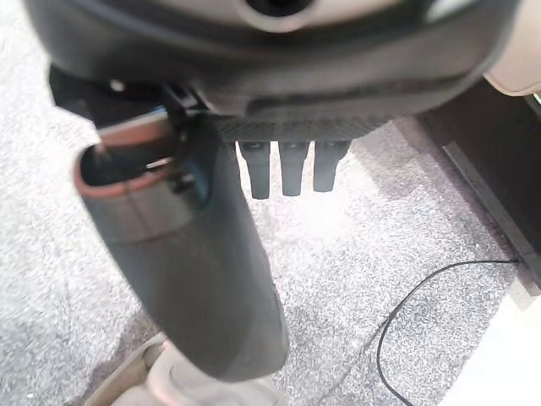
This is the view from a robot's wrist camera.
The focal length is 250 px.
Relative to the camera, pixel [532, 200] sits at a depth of 0.44 meters.
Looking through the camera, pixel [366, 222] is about 0.50 meters away.
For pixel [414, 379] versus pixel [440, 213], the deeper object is pixel [440, 213].
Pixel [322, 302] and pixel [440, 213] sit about 0.31 meters from each other.
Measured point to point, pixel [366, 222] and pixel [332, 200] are 0.08 meters apart.
